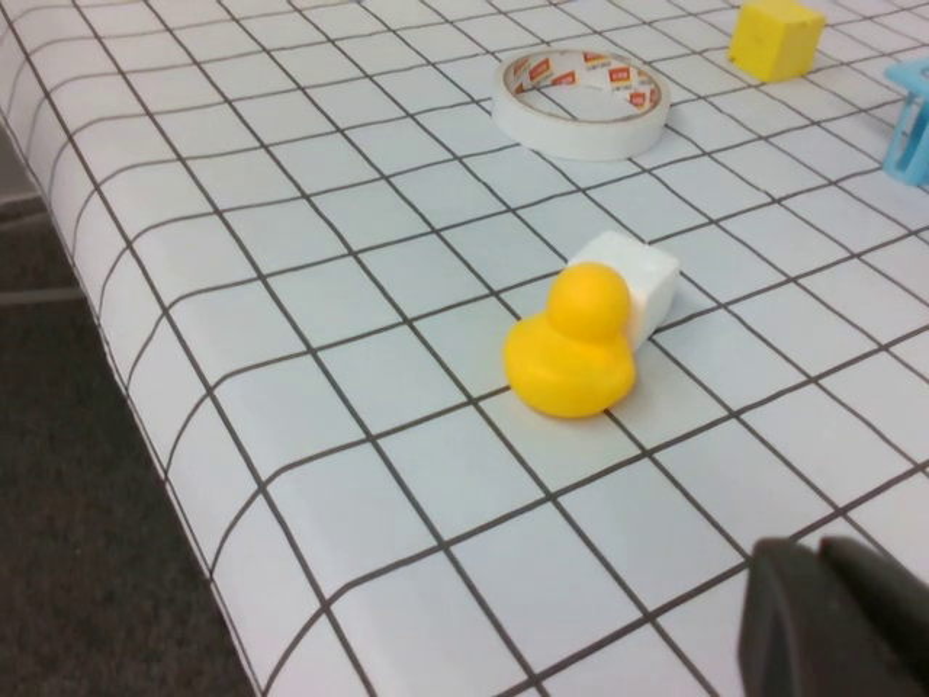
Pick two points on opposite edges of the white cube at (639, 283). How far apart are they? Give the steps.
Real size ≈ 3.9 cm
Edge pixels: (601, 235), (664, 316)
Size in the image = √((664 − 601)² + (316 − 235)²) = 103 px
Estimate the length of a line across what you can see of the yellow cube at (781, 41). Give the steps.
Real size ≈ 4.5 cm
Edge pixels: (736, 27), (814, 51)
Size in the image = √((814 − 736)² + (51 − 27)²) = 82 px
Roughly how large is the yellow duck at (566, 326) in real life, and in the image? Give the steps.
Real size ≈ 5.0 cm
Edge pixels: (562, 272), (573, 417)
Size in the image = √((573 − 562)² + (417 − 272)²) = 145 px
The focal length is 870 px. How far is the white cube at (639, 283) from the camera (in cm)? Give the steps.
Distance from the camera = focal length × real size / size in the image = 870 × 3.9 / 103 = 32.9 cm
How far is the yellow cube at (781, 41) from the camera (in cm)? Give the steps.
Distance from the camera = focal length × real size / size in the image = 870 × 4.5 / 82 = 47.7 cm
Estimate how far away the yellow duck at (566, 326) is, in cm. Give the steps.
Distance from the camera = focal length × real size / size in the image = 870 × 5.0 / 145 = 30.0 cm
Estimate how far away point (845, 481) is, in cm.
29.1
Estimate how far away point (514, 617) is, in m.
0.24
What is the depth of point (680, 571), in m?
0.26
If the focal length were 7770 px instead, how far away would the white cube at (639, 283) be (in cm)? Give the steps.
Distance from the camera = focal length × real size / size in the image = 7770 × 3.9 / 103 = 294.2 cm
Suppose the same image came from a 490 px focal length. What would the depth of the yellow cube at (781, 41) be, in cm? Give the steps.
Distance from the camera = focal length × real size / size in the image = 490 × 4.5 / 82 = 26.9 cm
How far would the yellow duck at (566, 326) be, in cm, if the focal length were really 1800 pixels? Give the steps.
Distance from the camera = focal length × real size / size in the image = 1800 × 5.0 / 145 = 62.1 cm
